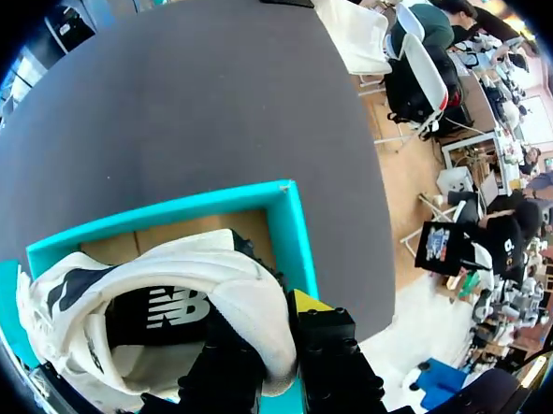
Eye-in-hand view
what is distance of point 335,236 to the camera
A) 321 mm B) 205 mm
Answer:
A) 321 mm
Along the viewing direction, how far away is point 287,364?
A) 111 mm B) 65 mm
Answer:
B) 65 mm
Estimate the camera's range to point 441,286.
A) 871 mm B) 1293 mm
Answer:
B) 1293 mm
Quick check: how far is point 287,364 from point 423,264?
A) 622 mm B) 1331 mm C) 291 mm D) 136 mm
Answer:
B) 1331 mm
Of point 334,268 and point 188,183, which one is farther from the camera?
A) point 334,268 B) point 188,183
Answer:
A) point 334,268
Taking point 264,331 as the reference, how far behind it is point 423,264 in depth?
A) 902 mm B) 1419 mm
Answer:
A) 902 mm
Say how far point 264,331 is from point 334,268.
A) 276 mm B) 536 mm
Answer:
A) 276 mm
